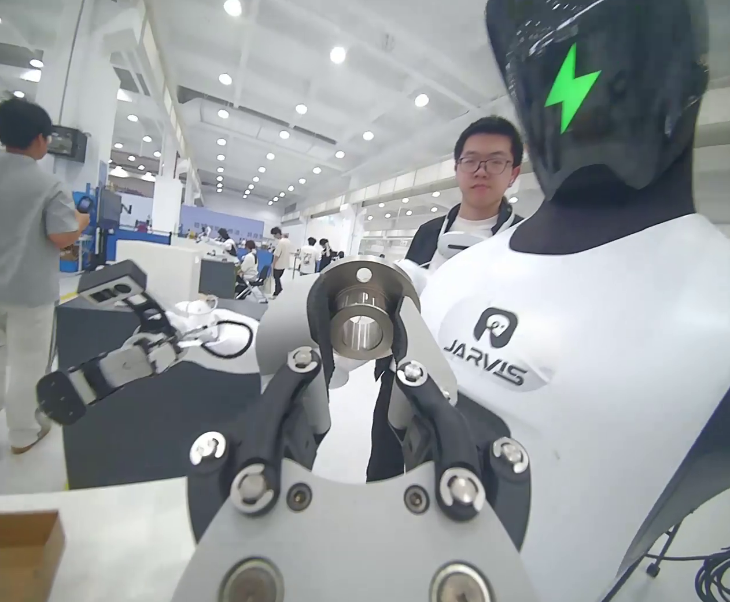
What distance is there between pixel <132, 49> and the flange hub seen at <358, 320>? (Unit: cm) That's roughly 724.0 cm.
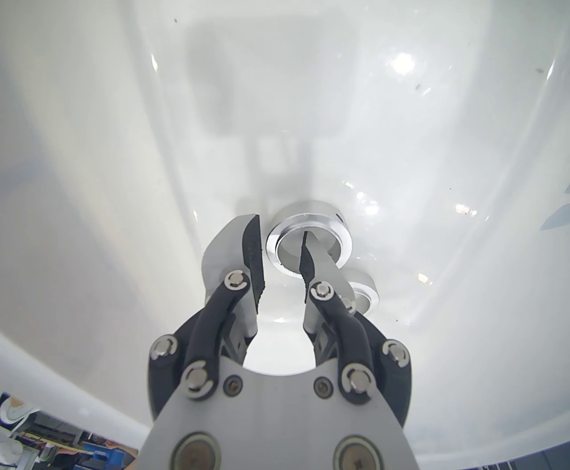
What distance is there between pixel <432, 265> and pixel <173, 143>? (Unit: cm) That's roughly 17.7 cm.
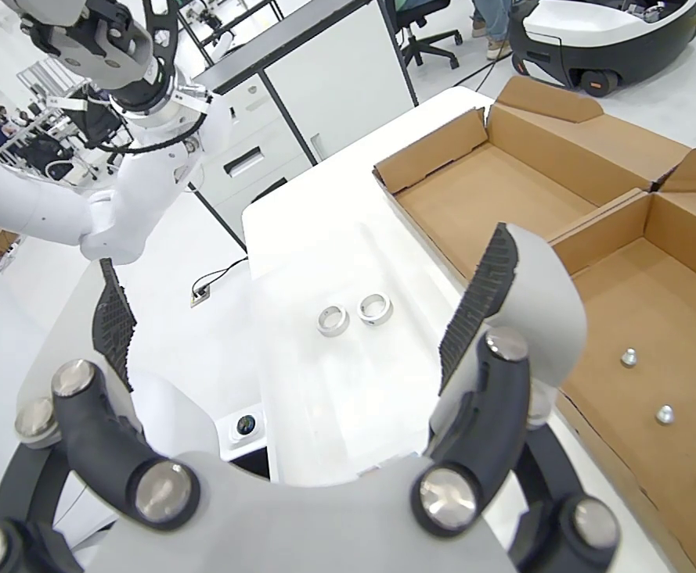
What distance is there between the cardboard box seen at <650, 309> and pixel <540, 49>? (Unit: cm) That's roughly 168.6 cm.
